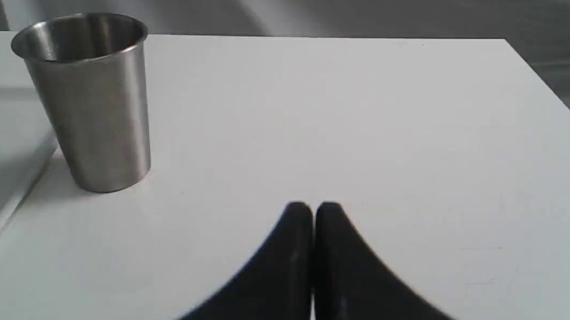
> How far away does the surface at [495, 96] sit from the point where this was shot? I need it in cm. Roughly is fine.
57 cm
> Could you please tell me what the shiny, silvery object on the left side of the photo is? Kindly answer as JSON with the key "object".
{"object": "metal cup"}
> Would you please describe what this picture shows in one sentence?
A brushed metal cup stands on the left of a mostly empty white tabletop, with the dark fingers of a gripper reaching in from the bottom of the view.
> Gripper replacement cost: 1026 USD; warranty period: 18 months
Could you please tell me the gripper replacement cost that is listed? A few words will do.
1026 USD
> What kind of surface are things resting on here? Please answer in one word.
Table
